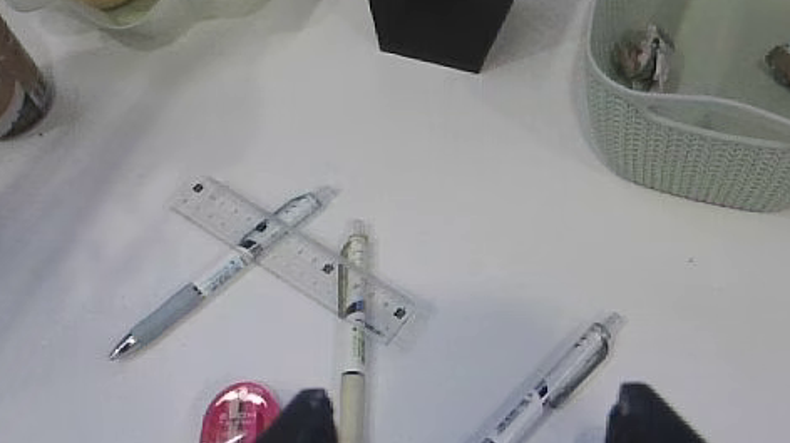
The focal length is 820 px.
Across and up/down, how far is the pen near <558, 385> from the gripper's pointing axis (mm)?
right: 50 mm / down: 163 mm
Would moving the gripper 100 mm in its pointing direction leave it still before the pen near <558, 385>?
yes
